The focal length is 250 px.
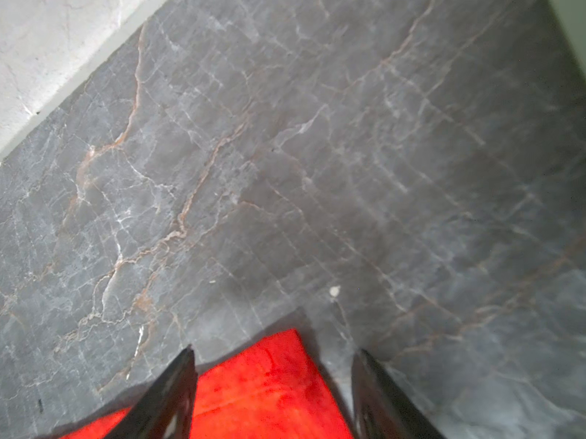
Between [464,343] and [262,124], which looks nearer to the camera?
[464,343]

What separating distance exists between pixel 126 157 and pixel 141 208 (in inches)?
1.17

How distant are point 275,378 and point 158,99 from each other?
14.3cm

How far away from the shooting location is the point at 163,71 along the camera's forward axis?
12.7cm

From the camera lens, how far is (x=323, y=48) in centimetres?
10.2

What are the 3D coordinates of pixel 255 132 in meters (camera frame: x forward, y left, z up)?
(0.111, 0.018, 0.037)

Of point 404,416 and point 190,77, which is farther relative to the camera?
point 190,77

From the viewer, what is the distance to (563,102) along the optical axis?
8.1 cm

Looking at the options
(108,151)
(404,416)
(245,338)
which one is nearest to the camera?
(404,416)

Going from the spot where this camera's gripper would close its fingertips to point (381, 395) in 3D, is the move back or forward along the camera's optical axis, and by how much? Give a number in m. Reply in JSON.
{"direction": "back", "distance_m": 0.024}

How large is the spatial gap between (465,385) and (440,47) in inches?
4.34

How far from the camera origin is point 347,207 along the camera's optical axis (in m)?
0.10

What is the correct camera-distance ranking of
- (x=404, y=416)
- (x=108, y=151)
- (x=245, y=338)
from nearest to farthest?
(x=404, y=416)
(x=245, y=338)
(x=108, y=151)

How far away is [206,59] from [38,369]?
22.5 cm

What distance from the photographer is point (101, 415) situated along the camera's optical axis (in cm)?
14.2

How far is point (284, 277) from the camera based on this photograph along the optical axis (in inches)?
4.23

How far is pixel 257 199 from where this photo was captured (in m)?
0.11

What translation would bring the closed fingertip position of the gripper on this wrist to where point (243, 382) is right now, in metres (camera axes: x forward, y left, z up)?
(0.017, 0.015, -0.019)

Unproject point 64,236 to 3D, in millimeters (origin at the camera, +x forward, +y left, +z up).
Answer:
(152, 151, -10)

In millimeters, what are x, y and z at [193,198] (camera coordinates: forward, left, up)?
(122, 51, 10)

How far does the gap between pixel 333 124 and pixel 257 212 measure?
1.88 inches

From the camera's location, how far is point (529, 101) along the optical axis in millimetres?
84

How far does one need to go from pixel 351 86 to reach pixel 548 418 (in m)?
0.12

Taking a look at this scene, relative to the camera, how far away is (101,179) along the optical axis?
0.14 meters

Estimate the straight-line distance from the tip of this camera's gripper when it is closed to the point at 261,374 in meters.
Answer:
0.02

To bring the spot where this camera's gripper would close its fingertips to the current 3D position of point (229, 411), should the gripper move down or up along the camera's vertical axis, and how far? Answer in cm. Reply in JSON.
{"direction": "down", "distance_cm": 3.4}
